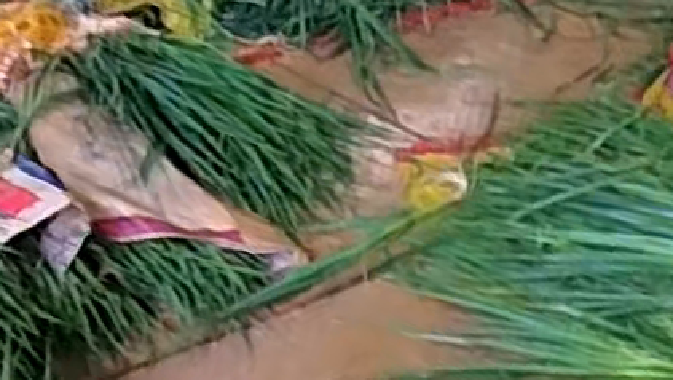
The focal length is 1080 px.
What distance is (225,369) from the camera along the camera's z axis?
140.4 centimetres

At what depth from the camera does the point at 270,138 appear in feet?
5.999

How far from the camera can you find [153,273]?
147.9 cm

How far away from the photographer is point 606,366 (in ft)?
4.635

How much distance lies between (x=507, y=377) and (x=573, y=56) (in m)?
1.242

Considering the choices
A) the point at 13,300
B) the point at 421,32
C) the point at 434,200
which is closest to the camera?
the point at 13,300

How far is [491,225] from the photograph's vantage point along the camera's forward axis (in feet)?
5.437

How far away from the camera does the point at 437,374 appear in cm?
142.0

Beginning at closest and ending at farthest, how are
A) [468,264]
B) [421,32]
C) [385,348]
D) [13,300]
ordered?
[13,300], [385,348], [468,264], [421,32]

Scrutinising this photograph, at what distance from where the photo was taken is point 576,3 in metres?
2.818

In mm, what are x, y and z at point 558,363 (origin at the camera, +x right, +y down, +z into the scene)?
(295, 230, 1417)

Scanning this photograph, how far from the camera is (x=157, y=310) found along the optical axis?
4.842 ft

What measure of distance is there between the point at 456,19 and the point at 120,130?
1.132m

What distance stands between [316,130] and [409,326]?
548mm

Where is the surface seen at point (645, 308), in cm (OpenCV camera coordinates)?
(42.7, 16.5, 148.5)

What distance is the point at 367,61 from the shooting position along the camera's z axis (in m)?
2.372

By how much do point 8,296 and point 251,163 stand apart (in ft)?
1.730

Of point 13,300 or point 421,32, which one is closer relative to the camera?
point 13,300

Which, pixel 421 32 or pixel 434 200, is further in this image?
pixel 421 32

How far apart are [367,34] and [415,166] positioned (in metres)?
0.650

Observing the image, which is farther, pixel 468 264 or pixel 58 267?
pixel 468 264

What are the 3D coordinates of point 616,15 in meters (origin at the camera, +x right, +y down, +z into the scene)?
(0.699, -0.434, 2.726)

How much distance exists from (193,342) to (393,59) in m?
1.114
